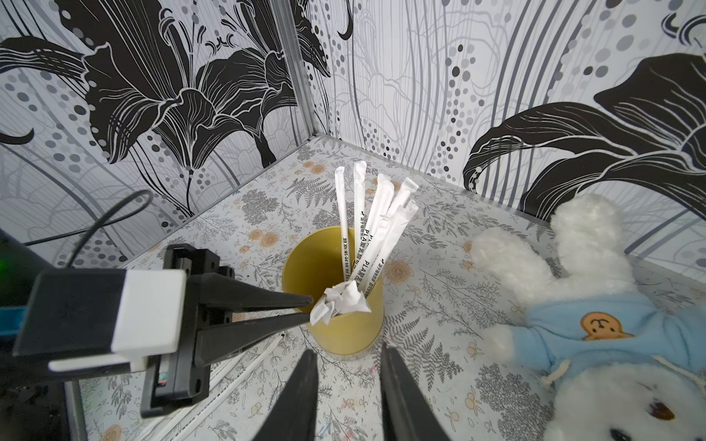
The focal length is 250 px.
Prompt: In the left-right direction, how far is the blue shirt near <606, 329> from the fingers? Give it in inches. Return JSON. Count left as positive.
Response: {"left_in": -10}

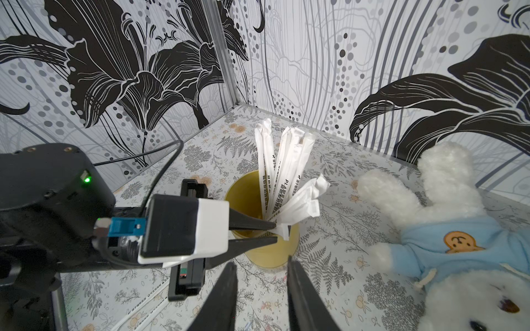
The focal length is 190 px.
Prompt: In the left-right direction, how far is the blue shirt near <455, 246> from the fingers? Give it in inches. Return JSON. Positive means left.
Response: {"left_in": -10}

